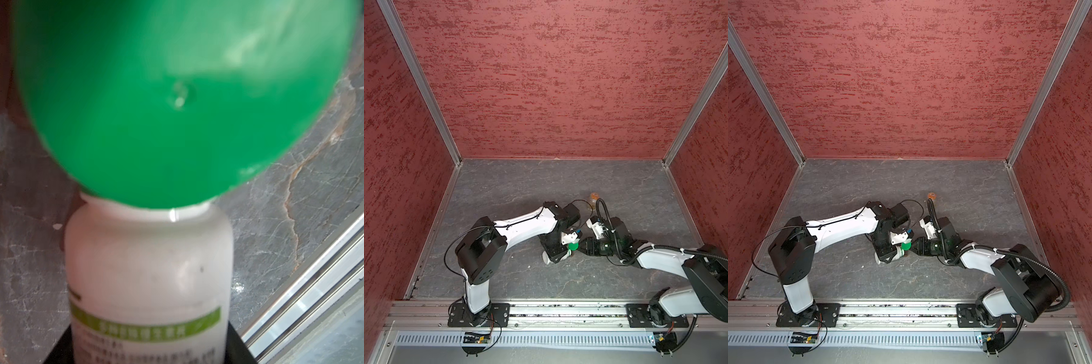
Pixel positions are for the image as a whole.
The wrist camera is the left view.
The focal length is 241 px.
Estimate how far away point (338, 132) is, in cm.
13.1
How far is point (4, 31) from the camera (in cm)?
7.1
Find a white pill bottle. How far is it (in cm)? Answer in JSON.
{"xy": [150, 272], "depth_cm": 5.3}
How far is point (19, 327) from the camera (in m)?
0.167
